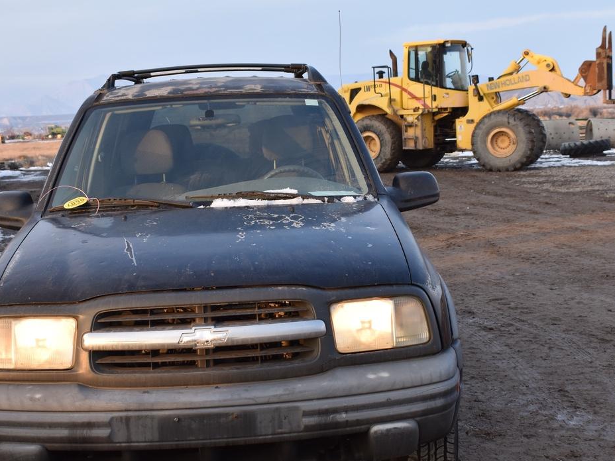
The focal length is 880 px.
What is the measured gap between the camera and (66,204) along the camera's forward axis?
13.2ft

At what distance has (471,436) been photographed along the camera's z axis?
4.17 m

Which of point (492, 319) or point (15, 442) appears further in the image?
point (492, 319)

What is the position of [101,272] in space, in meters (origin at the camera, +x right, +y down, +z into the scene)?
(-0.72, 0.15, 3.07)

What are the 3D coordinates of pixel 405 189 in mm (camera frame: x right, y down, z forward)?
(491, -204, 4382)

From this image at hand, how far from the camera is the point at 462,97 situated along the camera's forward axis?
22034 millimetres

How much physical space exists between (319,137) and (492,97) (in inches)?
712

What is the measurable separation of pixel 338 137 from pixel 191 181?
0.79 metres

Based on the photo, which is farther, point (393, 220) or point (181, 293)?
point (393, 220)

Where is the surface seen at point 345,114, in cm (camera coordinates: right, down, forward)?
(20, -61, 459)

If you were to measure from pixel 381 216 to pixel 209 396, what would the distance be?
3.94 feet

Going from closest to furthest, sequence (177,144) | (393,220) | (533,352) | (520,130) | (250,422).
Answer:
(250,422)
(393,220)
(177,144)
(533,352)
(520,130)

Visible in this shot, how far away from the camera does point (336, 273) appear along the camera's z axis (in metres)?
3.04

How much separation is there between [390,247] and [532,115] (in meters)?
18.4

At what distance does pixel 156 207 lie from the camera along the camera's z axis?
12.8 feet

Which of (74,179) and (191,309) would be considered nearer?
(191,309)

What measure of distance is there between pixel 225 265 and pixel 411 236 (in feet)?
2.88

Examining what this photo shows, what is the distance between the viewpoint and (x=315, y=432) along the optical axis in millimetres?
2866

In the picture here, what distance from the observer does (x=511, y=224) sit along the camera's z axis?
39.9 ft

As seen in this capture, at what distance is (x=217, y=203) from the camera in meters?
3.90

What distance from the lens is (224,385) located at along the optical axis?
9.48 feet

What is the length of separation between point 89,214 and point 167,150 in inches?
24.7

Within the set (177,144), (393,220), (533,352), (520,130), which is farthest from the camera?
(520,130)
